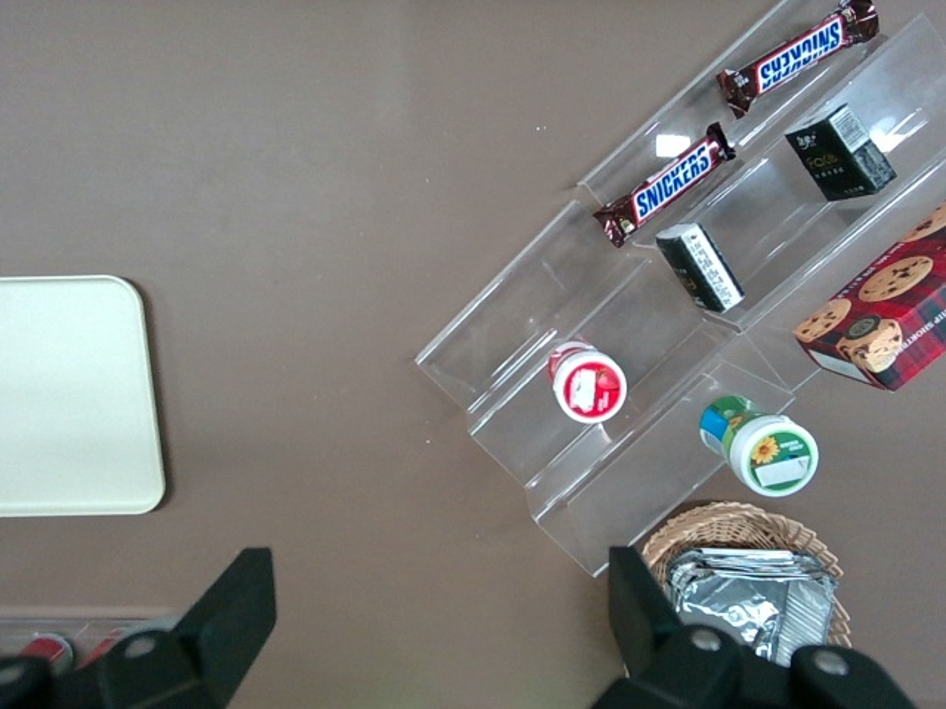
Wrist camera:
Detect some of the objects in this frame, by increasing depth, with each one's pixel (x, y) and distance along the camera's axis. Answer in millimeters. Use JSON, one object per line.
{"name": "white green plastic jar", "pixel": [773, 455], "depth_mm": 372}
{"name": "chocolate bar", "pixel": [625, 214], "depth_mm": 497}
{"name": "clear acrylic shelf", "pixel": [593, 489], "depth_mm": 541}
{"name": "round wicker basket", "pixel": [730, 525], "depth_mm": 617}

